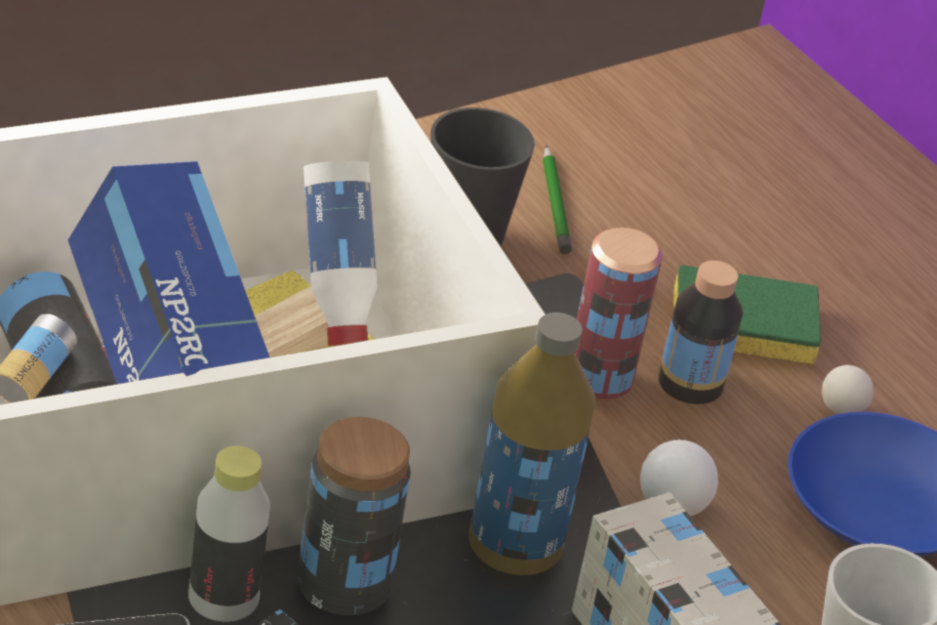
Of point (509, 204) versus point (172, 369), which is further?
point (509, 204)

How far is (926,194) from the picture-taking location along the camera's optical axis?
2316 mm

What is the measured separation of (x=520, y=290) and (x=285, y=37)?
5.966 feet

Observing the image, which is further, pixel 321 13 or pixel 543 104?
pixel 321 13

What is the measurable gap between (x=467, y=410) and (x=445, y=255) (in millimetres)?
146

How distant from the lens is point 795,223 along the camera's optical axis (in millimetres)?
2258

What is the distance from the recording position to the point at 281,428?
1.79m

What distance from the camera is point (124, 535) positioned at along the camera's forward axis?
1798 mm

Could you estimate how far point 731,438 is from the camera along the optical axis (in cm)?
203.0

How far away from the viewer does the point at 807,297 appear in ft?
7.02

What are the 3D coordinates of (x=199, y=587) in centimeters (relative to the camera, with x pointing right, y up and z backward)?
(-18.2, -18.6, -179.8)

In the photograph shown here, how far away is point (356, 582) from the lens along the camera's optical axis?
180.1cm

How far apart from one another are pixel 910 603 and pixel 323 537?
1.327 ft

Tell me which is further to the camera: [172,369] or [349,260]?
[349,260]

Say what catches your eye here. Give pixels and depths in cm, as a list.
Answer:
- bottle [341, 246]: 193.8 cm
- battery [35, 358]: 186.0 cm

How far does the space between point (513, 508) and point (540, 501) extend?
0.065ft

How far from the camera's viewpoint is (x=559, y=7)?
377.0 cm

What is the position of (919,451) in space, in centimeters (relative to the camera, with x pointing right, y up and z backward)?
(34.3, -10.6, -202.0)
